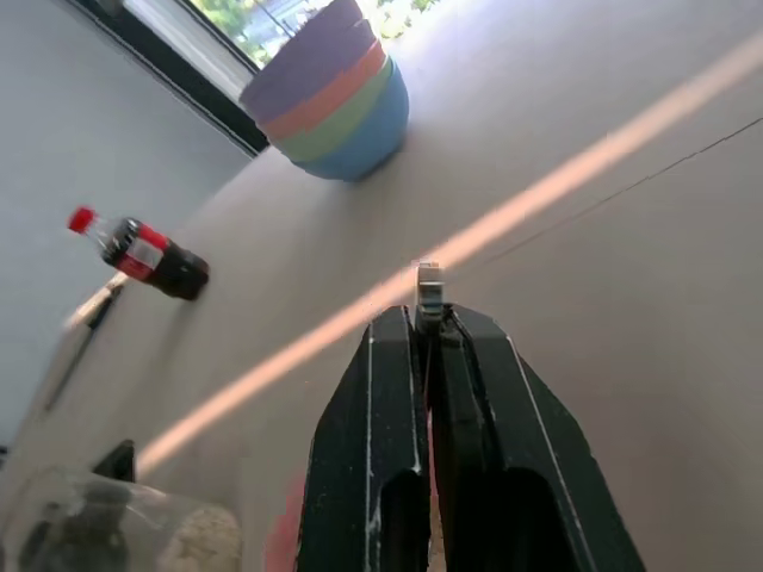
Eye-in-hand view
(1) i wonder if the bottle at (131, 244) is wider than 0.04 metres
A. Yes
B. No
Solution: A.
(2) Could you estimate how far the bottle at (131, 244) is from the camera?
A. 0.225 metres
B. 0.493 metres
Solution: B.
